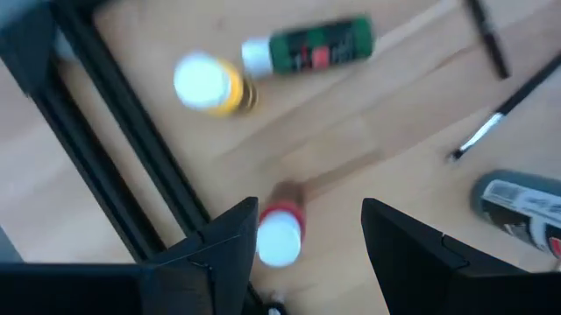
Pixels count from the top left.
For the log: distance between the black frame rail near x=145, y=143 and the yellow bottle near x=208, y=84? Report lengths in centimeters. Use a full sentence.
Measured point to point, the black frame rail near x=145, y=143 and the yellow bottle near x=208, y=84 are 12.3 cm apart.
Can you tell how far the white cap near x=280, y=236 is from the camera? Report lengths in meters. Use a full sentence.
In this image, the depth of the white cap near x=280, y=236 is roughly 0.161 m.
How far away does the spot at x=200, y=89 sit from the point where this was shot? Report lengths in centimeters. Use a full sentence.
The estimated depth of the spot at x=200, y=89 from the camera is 15.6 cm.
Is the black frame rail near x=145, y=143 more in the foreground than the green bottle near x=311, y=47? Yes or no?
no
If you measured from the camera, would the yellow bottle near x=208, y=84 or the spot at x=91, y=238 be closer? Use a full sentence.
In the depth comparison of the yellow bottle near x=208, y=84 and the spot at x=91, y=238, the closer one is the yellow bottle near x=208, y=84.
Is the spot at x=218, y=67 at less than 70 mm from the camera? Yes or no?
no
